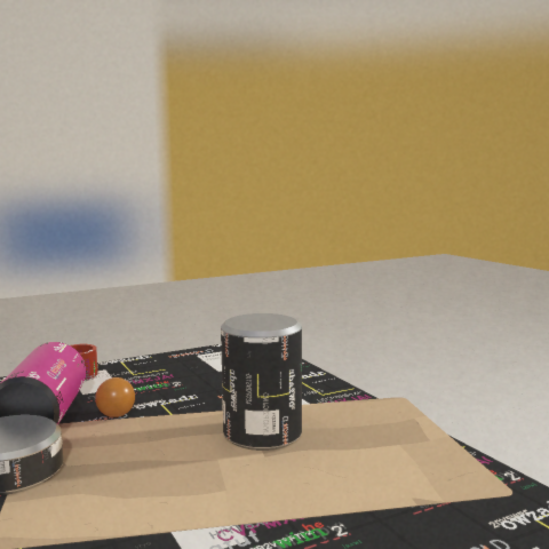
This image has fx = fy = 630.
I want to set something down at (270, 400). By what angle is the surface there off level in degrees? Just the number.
90

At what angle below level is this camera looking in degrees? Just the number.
10

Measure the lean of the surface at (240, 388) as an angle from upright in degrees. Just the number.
0

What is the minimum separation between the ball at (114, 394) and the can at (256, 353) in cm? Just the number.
10

